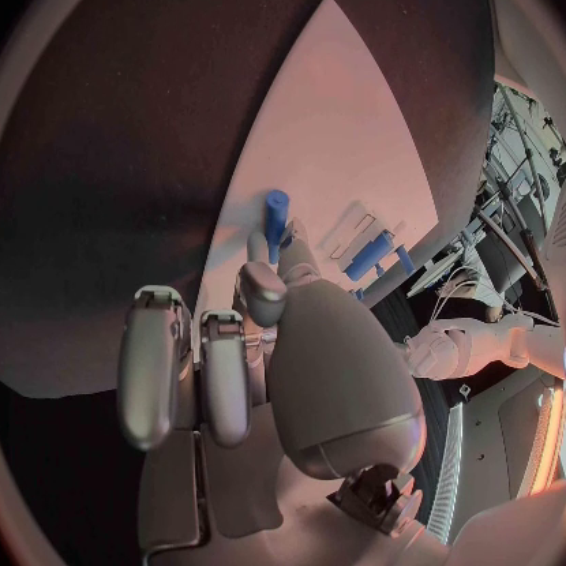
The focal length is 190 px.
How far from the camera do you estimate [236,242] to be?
131 millimetres

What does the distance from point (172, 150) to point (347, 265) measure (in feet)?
0.609

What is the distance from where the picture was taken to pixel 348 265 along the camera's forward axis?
0.665ft

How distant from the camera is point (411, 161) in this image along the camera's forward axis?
130mm

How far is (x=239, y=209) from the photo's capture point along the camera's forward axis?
0.110 meters

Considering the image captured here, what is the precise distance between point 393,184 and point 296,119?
11.9cm

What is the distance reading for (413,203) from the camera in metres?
0.188

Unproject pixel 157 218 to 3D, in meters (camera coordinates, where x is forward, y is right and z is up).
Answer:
(0.093, -0.075, 0.031)

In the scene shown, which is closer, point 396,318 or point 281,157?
point 281,157

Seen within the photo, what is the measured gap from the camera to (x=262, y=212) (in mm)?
119

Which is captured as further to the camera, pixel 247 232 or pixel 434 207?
pixel 434 207

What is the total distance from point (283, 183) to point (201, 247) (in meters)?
0.067

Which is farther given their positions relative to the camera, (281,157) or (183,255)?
(183,255)

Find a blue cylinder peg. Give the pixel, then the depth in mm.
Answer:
(276, 214), 109 mm

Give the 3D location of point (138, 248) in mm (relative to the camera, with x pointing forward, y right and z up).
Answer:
(100, -96, 19)

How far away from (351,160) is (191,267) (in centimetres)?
13.4

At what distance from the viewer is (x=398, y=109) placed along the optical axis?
0.088m

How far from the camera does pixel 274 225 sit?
11.5 centimetres
